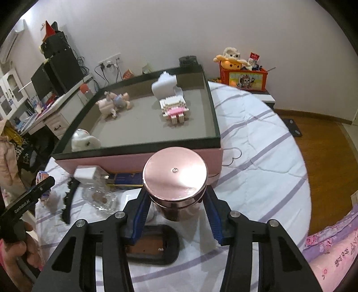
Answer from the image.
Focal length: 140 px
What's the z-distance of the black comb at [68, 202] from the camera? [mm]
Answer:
166mm
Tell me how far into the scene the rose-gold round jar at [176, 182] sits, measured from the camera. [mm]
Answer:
90mm
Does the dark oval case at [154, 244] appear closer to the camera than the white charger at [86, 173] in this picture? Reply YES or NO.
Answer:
YES
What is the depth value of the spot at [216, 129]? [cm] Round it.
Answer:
13cm
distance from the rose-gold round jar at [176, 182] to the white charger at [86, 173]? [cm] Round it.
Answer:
14cm
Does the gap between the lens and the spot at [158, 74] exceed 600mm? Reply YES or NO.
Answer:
NO
